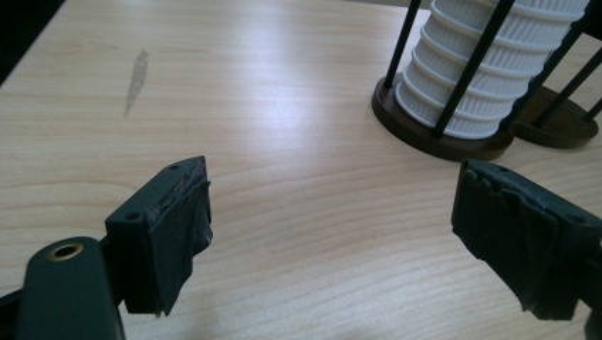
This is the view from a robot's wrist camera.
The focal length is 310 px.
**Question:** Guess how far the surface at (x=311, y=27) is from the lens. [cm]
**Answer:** 35.1 centimetres.

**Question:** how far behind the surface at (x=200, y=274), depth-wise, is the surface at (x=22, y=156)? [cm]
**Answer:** 2.8 centimetres.

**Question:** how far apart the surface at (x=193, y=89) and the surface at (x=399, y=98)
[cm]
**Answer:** 15.1 centimetres.

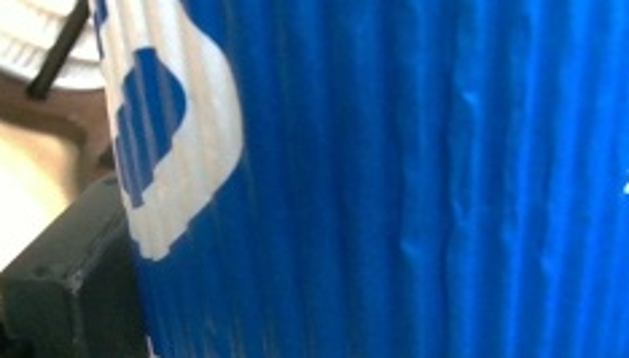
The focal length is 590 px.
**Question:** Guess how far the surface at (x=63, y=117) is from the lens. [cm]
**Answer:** 22.2 centimetres.

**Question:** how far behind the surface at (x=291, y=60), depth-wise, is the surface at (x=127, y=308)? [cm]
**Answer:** 3.2 centimetres.

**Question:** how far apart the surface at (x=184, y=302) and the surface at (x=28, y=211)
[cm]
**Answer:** 16.0 centimetres.

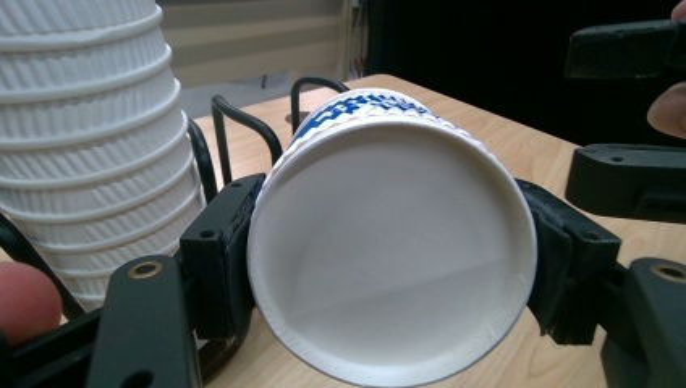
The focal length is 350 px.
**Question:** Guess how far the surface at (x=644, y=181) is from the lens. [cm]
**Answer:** 10.5 centimetres.

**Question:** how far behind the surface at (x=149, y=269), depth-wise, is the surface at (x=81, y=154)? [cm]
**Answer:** 5.1 centimetres.

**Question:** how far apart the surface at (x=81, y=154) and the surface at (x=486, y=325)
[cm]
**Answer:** 13.5 centimetres.

